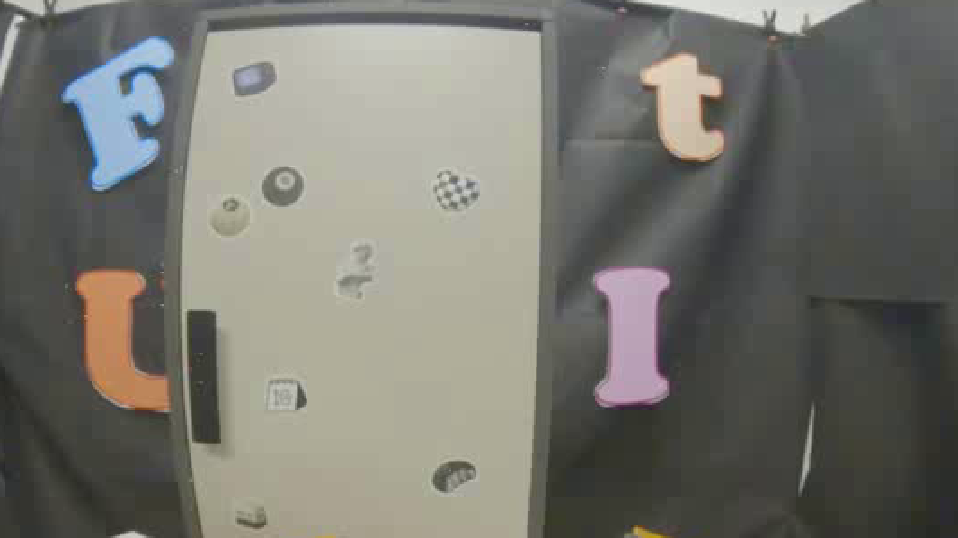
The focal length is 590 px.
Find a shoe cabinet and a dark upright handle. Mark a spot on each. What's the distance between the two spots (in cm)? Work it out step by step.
Shoe cabinet: pixel (365, 328), depth ≈ 56.3 cm
Dark upright handle: pixel (202, 376), depth ≈ 54.8 cm
Gap in the image plane ≈ 17.7 cm
Depth gap = 56.3 - 54.8 = 1.5 cm
Total distance = √(gap in the image plane² + depth gap²) = √(17.7² + 1.5²) = 17.8 cm
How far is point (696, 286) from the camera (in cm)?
115.2
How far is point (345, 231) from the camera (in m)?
0.56
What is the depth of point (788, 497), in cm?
120.3
